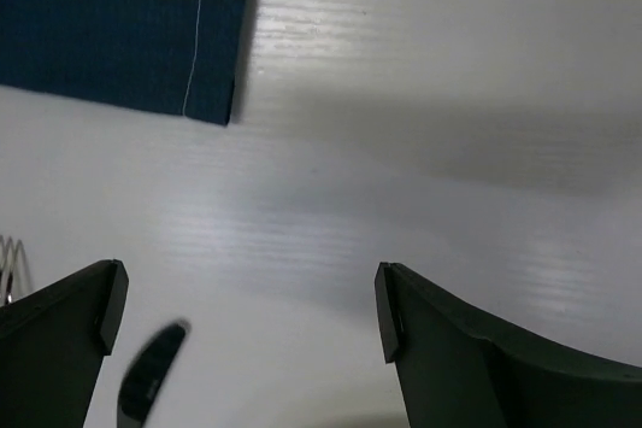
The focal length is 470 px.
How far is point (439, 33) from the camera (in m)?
0.16
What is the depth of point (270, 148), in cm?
19.5
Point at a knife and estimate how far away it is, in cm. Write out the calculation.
Position in the image: (148, 371)
Edges: (118, 404), (147, 417)
Apparent span = sqrt((147 - 118)^2 + (417 - 404)^2) = 32 px
Real span: about 1.9 cm
Depth = focal length * real span / apparent span = 470 * 1.9 / 32 = 27.9 cm
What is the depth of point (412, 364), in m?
0.12
